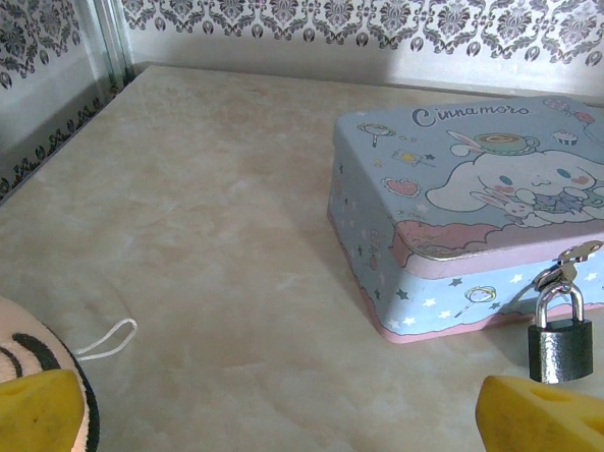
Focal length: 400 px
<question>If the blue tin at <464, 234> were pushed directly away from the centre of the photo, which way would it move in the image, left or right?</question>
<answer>right</answer>
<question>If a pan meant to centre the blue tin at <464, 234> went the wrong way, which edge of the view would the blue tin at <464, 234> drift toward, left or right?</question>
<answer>right</answer>
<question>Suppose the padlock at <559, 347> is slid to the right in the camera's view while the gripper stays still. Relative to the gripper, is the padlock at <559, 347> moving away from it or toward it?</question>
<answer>away from it</answer>
